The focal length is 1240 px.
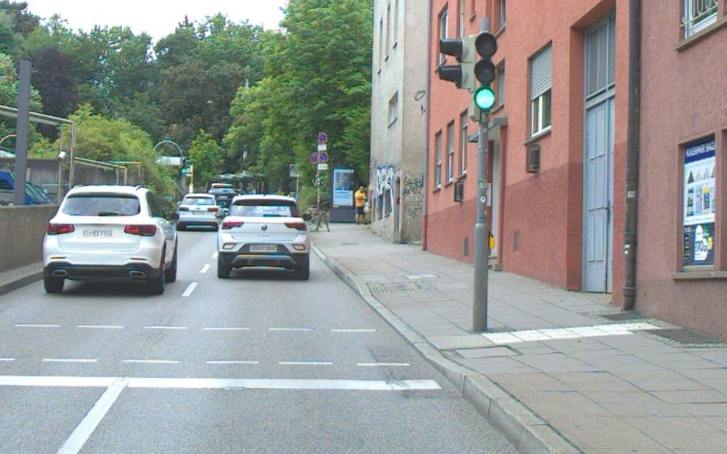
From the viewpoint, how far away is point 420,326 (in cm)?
1432

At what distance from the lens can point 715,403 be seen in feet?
28.0

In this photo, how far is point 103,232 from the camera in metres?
18.1

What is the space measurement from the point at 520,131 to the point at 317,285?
4.34 metres

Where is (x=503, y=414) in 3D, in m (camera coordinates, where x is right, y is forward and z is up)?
(0.94, 8.52, -1.21)

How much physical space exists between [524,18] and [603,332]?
32.5ft

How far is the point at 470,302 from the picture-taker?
16921mm

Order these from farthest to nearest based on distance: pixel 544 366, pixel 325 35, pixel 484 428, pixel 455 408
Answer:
pixel 325 35
pixel 544 366
pixel 455 408
pixel 484 428

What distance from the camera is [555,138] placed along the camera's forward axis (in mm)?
19216

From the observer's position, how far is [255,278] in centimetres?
2314

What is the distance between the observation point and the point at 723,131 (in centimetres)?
1235

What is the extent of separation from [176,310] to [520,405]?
8856 millimetres

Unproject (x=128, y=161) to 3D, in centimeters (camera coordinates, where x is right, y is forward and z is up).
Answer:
(-894, 4675, 236)

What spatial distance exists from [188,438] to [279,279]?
15.3 m

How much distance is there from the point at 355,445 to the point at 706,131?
21.3 feet

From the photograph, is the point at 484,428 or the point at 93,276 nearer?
the point at 484,428

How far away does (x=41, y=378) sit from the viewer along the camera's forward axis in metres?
10.2

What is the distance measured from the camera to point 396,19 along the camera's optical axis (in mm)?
41099

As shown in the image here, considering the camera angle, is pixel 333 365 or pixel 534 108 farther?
pixel 534 108

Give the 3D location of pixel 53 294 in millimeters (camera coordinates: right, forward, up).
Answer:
(-4647, 18452, -964)

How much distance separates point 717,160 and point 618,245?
10.2 ft

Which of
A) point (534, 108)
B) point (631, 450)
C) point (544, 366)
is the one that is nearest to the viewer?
point (631, 450)

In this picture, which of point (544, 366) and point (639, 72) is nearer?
point (544, 366)
